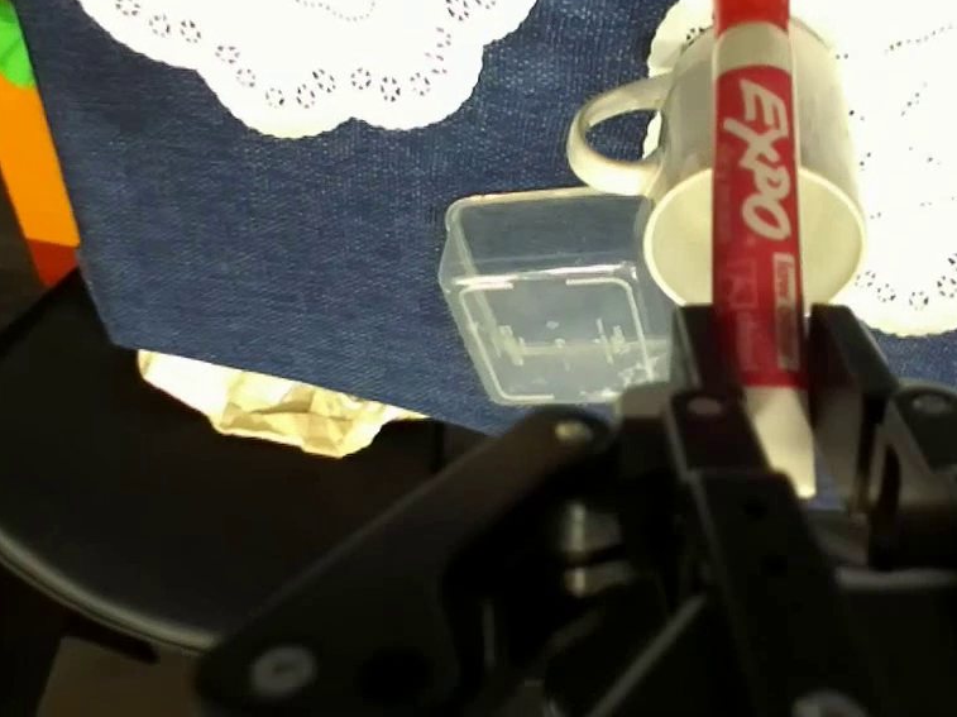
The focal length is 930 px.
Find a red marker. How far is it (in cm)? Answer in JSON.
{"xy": [756, 137], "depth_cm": 18.7}
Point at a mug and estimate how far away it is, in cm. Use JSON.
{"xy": [671, 175], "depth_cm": 36.1}
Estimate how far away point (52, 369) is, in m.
0.796
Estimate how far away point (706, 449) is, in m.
0.117
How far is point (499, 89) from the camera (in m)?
0.476
